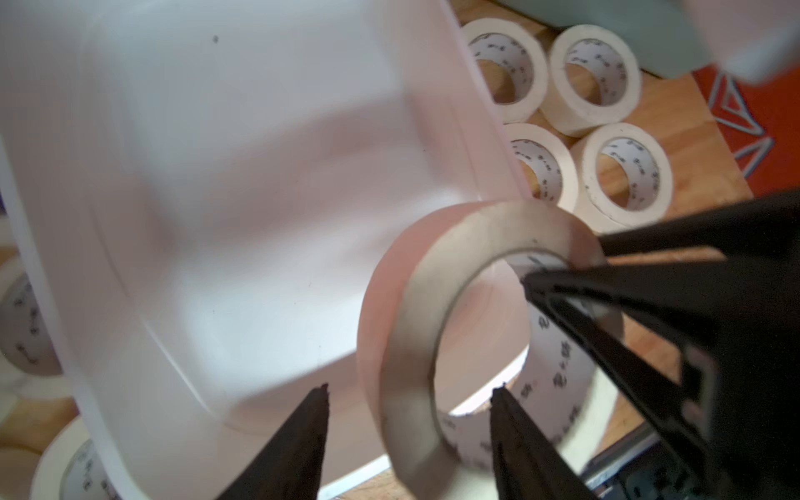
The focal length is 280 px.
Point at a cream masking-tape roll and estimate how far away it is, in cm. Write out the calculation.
Pixel: (587, 46)
Opposite edges: (585, 134), (601, 28)
Span in pixels = √((601 − 585)² + (134 − 28)²) = 107 px
Actual span ≈ 11.7 cm
Distance from the camera = focal length × actual span / span in pixels = 280 × 11.7 / 107 = 30.6 cm
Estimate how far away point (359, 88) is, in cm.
30.7
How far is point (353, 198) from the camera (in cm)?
29.0
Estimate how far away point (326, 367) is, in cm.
26.5
